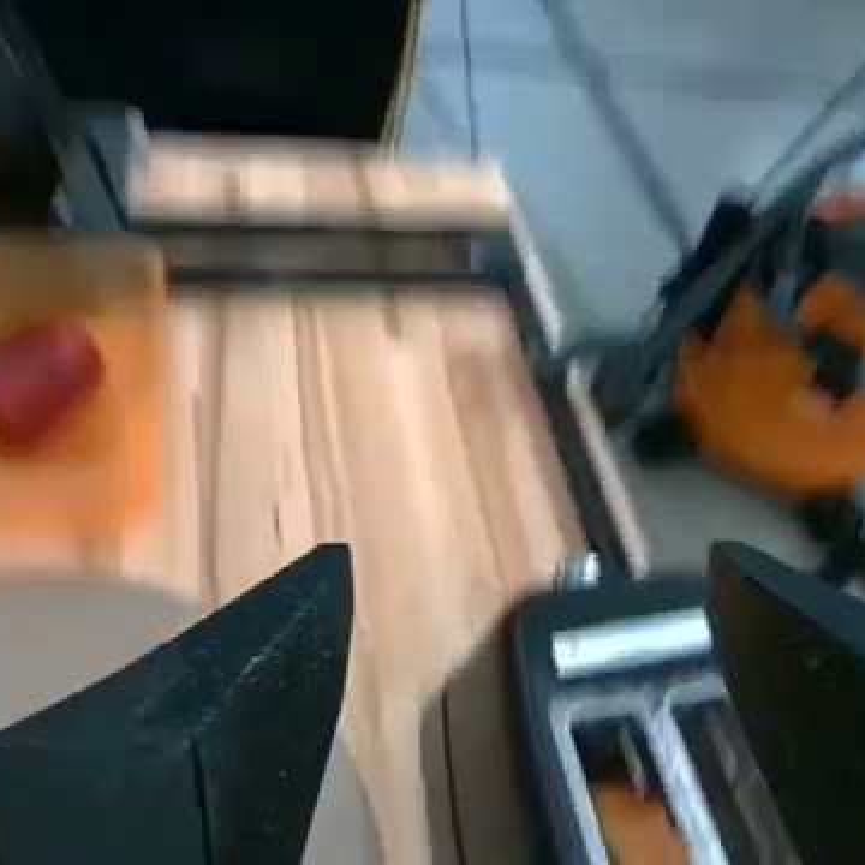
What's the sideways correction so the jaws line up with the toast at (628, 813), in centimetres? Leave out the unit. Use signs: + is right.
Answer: 4.7
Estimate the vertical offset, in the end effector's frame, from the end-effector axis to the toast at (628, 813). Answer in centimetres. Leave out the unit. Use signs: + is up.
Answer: -17.1
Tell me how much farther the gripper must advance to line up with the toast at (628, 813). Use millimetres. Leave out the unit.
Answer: 121
